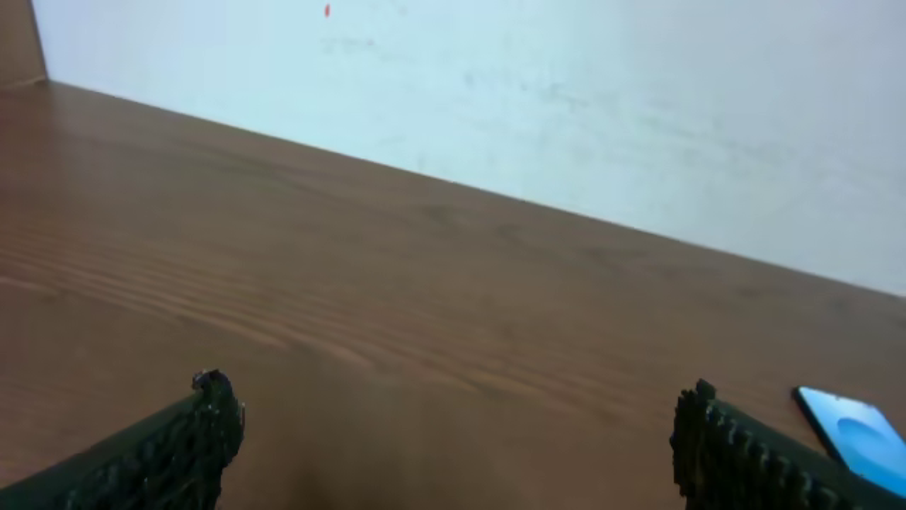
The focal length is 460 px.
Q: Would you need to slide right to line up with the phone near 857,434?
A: Yes
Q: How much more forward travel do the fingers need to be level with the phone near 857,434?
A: 0.197 meters
